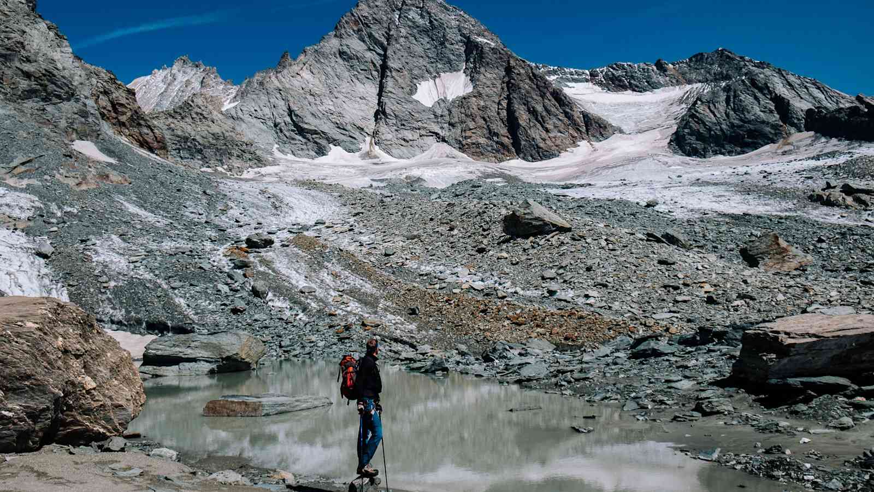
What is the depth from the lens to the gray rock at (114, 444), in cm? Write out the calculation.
Edge pixels: (102, 444), (126, 444)
Actual size across the view ≈ 34.5 cm
Size in the image = 126 − 102 = 24 px
Focal length ≈ 580 px
Depth = focal length × actual size / size in the image = 580 × 34.5 / 24 = 833.8 cm
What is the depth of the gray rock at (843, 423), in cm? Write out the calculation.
Edge pixels: (828, 425), (854, 421)
Actual size across the view ≈ 37.2 cm
Size in the image = √((854 − 828)² + (425 − 421)²) = 26 px
Depth = focal length × actual size / size in the image = 580 × 37.2 / 26 = 829.8 cm
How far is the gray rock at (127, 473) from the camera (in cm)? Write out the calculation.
Edge pixels: (114, 474), (143, 471)
Actual size across the view ≈ 33.8 cm
Size in the image = √((143 − 114)² + (474 − 471)²) = 29 px
Depth = focal length × actual size / size in the image = 580 × 33.8 / 29 = 676.0 cm
